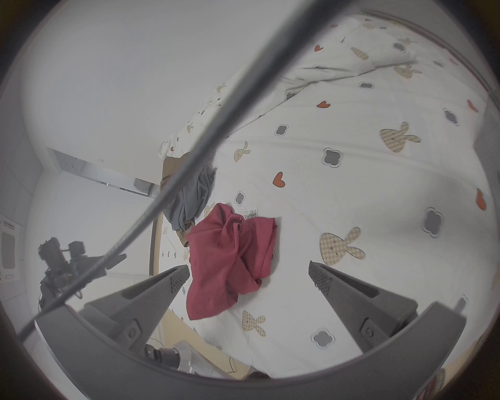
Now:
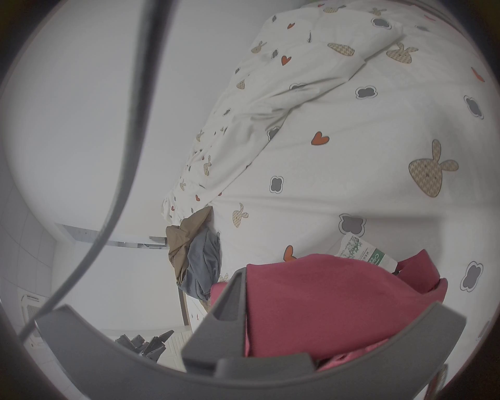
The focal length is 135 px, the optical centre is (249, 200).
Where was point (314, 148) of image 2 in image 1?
[318, 109]
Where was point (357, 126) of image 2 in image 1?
[352, 102]
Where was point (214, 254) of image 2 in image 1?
[207, 185]
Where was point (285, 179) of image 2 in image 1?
[290, 127]
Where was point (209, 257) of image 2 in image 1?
[202, 185]
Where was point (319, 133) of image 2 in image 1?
[324, 101]
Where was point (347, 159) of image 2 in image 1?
[338, 119]
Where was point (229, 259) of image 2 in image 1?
[220, 189]
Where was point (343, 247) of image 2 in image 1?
[321, 175]
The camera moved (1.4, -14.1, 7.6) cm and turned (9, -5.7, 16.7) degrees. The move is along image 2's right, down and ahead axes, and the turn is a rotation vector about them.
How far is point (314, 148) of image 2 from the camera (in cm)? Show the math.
Match in image 1: (318, 109)
Lens distortion: too large to triangulate
Estimated depth ≈ 25.3 cm
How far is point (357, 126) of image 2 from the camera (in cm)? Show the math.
Match in image 1: (352, 102)
Lens distortion: too large to triangulate
Estimated depth ≈ 18.2 cm
